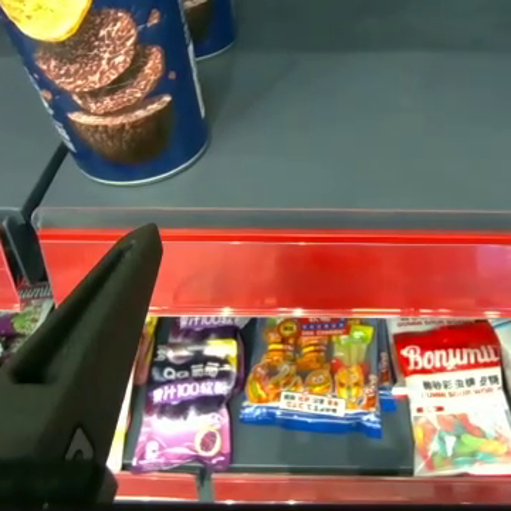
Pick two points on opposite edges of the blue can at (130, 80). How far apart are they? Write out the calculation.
True size ≈ 6.0 cm
Endpoints: (42, 96), (194, 69)
Size in pixels = √((194 − 42)² + (96 − 69)²) = 154 px
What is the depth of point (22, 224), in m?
0.205
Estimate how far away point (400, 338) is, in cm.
57.2
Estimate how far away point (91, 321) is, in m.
0.088
